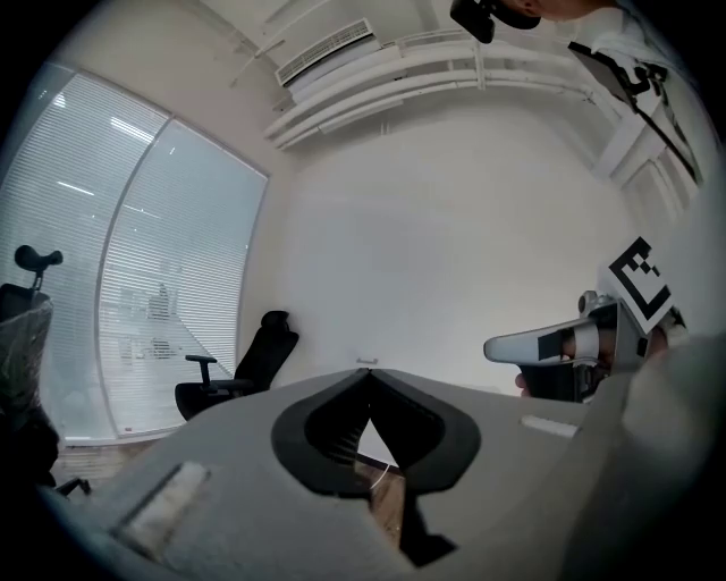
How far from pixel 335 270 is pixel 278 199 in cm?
107.7

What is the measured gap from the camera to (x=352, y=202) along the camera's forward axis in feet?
4.016

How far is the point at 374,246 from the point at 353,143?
45.79 inches

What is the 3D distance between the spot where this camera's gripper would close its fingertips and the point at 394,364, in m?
0.899

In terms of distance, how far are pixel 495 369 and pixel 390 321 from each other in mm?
608

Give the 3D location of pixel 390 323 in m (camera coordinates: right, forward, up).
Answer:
(0.150, 0.956, -0.214)

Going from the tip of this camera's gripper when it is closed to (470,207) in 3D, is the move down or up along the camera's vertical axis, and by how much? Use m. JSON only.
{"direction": "up", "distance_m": 0.513}

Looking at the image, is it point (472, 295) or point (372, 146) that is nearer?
point (472, 295)

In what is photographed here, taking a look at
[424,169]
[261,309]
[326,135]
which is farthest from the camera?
[326,135]

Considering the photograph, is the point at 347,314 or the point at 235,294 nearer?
the point at 347,314

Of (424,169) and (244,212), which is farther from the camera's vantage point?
(244,212)

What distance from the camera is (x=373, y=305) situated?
1020 mm

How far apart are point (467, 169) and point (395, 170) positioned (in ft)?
1.654

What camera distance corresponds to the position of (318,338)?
3.820ft

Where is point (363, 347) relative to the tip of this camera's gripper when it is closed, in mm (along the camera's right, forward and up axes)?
(-14, 893, -319)

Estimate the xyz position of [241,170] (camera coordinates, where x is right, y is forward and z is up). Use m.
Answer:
(-1.088, 1.142, 1.023)

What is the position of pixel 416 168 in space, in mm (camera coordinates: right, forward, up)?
(365, 1029, 825)

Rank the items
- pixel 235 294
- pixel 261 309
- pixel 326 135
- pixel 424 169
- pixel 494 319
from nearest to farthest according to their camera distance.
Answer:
1. pixel 494 319
2. pixel 424 169
3. pixel 235 294
4. pixel 261 309
5. pixel 326 135

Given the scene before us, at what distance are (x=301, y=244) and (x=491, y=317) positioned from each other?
4.752 feet

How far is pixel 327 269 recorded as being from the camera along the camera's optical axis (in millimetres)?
1224

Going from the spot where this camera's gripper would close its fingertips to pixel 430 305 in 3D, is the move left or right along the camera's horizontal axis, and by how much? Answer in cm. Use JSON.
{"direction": "right", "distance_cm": 34.4}

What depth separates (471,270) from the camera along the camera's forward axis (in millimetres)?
807

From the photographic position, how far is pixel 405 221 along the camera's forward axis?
101.1 cm

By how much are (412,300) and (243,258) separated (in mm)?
1388

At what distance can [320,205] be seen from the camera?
4.517 feet

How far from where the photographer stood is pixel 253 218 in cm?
132.9

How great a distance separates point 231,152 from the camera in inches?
40.11
